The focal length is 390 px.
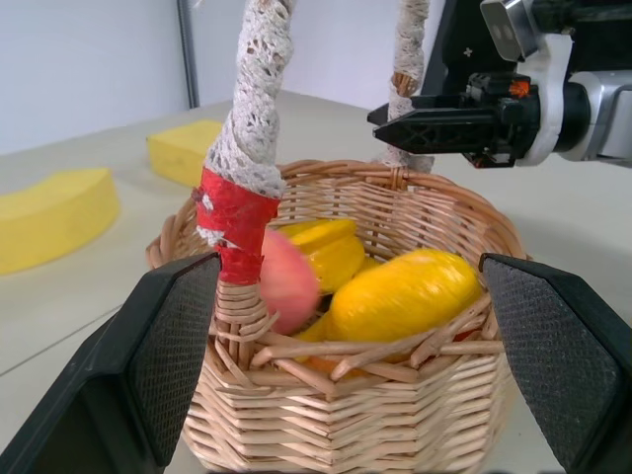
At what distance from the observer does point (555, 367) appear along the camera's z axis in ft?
0.238

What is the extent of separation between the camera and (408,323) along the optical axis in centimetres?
18.5

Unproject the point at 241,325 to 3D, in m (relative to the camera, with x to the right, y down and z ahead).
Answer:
(-0.025, 0.029, 0.130)

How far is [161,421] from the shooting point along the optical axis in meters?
0.068

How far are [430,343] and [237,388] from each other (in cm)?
6.9

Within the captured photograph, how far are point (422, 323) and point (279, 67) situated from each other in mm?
130

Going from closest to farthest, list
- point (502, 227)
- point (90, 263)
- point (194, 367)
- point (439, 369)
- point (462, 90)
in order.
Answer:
point (194, 367), point (439, 369), point (502, 227), point (462, 90), point (90, 263)

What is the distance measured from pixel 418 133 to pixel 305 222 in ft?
0.402

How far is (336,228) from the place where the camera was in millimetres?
298

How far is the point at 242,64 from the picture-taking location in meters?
0.107

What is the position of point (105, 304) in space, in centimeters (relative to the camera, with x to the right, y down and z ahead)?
(-16.4, 5.2, 30.3)

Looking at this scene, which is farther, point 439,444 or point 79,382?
point 439,444

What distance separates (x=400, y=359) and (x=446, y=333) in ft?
0.063

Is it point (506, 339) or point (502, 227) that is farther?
point (502, 227)

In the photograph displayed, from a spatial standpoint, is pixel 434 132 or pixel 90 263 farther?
pixel 90 263

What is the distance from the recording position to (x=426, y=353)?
0.135 metres

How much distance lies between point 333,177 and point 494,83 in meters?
0.129

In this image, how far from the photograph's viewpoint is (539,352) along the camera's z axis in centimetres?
7.8

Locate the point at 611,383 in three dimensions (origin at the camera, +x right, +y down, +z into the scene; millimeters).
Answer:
(45, 22, 58)

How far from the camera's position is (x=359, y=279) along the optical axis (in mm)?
216

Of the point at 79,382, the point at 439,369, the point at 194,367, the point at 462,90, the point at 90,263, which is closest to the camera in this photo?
the point at 79,382

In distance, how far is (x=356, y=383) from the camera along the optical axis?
134 mm

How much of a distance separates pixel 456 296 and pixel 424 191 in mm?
101
